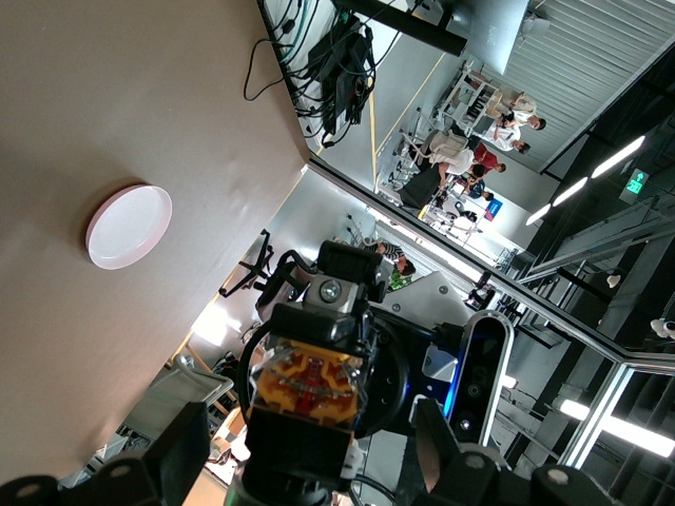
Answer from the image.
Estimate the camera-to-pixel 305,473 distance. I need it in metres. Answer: About 0.208 m
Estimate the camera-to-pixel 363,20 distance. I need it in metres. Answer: About 1.073 m
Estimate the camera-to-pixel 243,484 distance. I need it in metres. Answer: About 0.215 m
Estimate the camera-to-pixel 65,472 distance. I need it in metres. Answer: About 1.111 m
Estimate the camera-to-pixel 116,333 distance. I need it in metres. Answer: About 0.942 m
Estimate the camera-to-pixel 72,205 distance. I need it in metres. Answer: About 0.630 m
